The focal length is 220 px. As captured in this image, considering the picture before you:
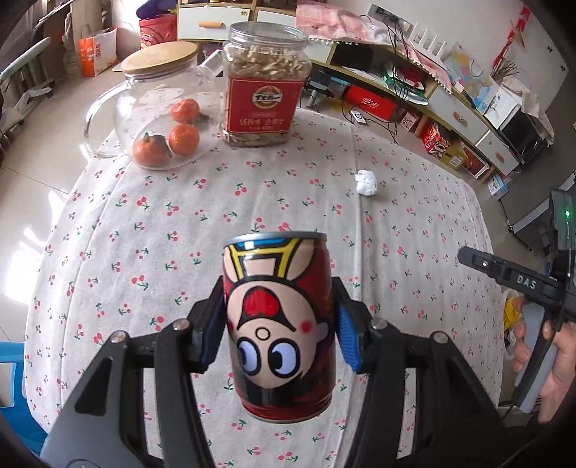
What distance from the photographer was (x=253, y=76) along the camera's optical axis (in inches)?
7.23

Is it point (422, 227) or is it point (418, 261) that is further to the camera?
point (422, 227)

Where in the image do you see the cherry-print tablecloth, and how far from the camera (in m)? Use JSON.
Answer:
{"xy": [144, 230], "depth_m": 0.194}

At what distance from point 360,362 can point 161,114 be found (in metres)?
0.261

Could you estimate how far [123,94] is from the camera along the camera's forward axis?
0.154 meters

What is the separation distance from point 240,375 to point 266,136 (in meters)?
0.258

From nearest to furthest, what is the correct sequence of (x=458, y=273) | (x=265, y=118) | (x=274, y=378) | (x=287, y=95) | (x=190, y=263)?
(x=274, y=378) < (x=190, y=263) < (x=287, y=95) < (x=265, y=118) < (x=458, y=273)

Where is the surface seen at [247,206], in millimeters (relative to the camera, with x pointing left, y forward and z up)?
(33, 230, 21)

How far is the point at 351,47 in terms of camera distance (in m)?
0.760

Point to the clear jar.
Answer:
(265, 83)

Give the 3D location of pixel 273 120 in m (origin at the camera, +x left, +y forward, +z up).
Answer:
(0.006, 0.242, 0.126)

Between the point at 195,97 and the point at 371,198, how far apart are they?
0.254m

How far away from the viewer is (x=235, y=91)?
19.6 centimetres

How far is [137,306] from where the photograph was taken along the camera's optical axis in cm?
16.0

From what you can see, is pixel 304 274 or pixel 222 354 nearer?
pixel 304 274

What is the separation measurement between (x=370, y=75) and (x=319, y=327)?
1.174 m

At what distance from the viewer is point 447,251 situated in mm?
272

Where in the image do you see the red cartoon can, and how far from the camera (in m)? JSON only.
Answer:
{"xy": [279, 320], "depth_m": 0.079}

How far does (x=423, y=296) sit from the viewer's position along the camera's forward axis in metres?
0.228

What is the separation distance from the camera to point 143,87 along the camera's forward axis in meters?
0.154
